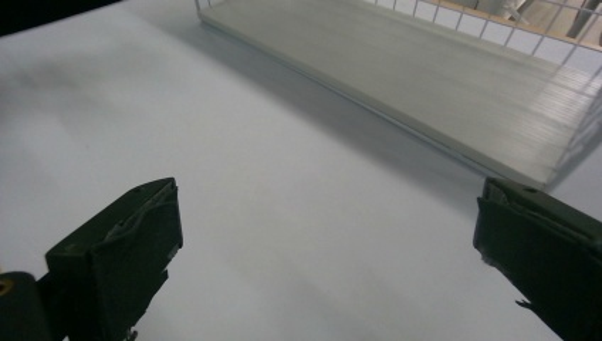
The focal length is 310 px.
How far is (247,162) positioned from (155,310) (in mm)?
114

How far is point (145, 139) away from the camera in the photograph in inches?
10.09

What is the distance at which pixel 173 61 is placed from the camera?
331 millimetres

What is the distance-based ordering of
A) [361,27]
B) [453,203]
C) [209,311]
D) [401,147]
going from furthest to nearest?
1. [361,27]
2. [401,147]
3. [453,203]
4. [209,311]

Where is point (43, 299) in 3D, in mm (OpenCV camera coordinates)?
(-46, 23, 55)

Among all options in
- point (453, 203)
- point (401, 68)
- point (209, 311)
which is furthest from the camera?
point (401, 68)

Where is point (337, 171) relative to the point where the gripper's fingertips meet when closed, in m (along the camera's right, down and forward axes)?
(0.018, -0.008, 0.114)

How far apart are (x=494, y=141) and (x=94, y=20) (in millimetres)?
479

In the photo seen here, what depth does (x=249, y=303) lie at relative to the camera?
0.557ft

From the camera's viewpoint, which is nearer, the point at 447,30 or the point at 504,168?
the point at 504,168

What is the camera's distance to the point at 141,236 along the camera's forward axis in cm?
6.9

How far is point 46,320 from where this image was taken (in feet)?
0.169

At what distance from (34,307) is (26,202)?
0.228 metres

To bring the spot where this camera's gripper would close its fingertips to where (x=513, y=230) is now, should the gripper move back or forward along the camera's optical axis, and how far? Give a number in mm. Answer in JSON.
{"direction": "back", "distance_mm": 36}

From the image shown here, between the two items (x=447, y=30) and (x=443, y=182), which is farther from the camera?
(x=447, y=30)

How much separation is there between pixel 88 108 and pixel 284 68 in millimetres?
189

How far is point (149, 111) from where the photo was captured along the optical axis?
11.00 inches

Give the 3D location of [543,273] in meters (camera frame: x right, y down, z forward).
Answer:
(0.055, 0.023, 0.069)

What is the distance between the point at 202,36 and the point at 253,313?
12.67 inches

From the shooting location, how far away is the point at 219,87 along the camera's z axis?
299mm

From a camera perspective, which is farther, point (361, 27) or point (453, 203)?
point (361, 27)

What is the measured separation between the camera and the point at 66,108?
28.6cm

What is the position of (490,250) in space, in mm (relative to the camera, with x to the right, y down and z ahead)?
(52, 22, 83)

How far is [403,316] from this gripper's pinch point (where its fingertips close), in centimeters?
9.6

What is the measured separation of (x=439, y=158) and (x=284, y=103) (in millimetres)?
138

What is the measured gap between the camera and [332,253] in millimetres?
186

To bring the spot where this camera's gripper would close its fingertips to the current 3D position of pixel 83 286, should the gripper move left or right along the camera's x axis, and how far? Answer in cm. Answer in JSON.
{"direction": "left", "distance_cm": 4.9}
